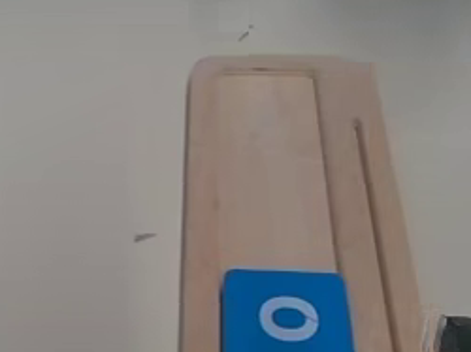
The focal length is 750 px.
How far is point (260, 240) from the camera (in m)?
0.206
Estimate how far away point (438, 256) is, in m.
0.205
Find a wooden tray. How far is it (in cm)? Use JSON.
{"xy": [289, 164], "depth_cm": 22.4}
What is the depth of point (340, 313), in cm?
18.2
